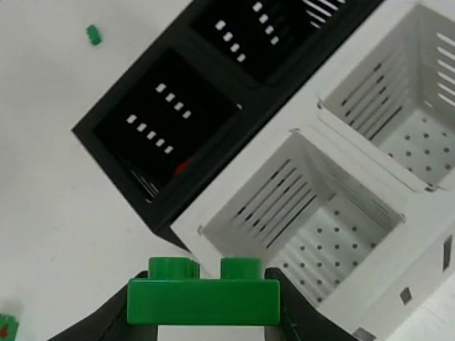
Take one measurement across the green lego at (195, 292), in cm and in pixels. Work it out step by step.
True span ≈ 3.5 cm
Edge pixels: (128, 292), (279, 292)
Span in the image = 279 - 128 = 151 px
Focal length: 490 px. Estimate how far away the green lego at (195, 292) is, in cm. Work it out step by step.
Distance from the camera = focal length * true span / span in the image = 490 * 3.5 / 151 = 11.4 cm
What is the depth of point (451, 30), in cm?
24.9
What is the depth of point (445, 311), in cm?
32.3
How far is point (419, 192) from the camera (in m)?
0.224
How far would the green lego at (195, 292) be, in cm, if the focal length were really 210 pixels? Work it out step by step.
Distance from the camera = focal length * true span / span in the image = 210 * 3.5 / 151 = 4.9 cm
